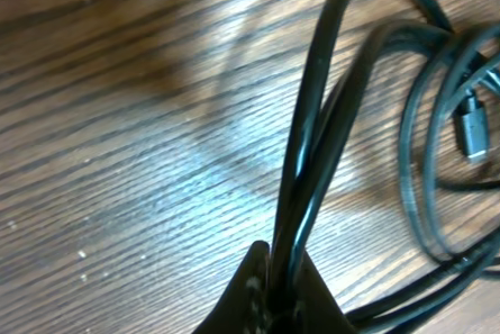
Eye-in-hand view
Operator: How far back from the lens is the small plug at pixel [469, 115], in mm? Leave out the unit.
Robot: 146
